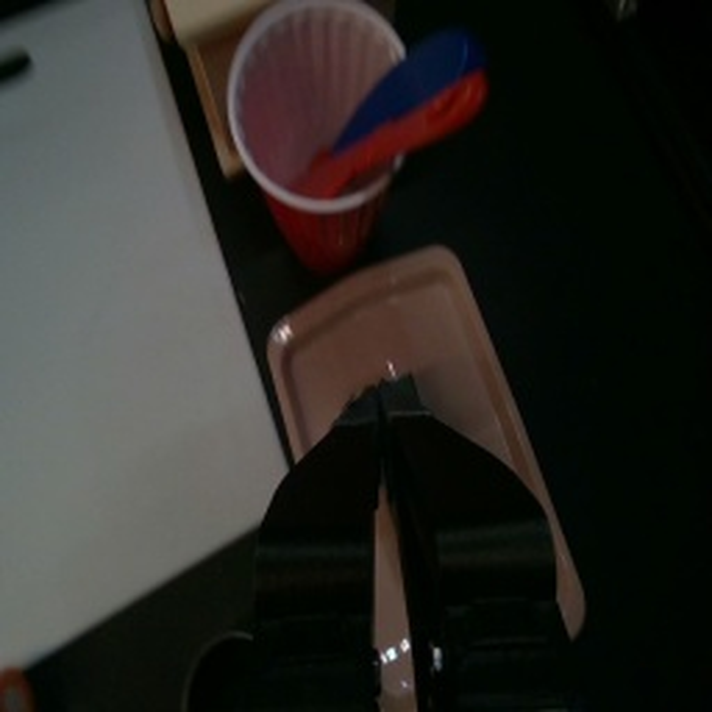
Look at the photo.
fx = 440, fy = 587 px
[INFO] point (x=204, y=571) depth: 282 mm
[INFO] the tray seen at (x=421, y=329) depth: 322 mm
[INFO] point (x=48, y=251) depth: 328 mm
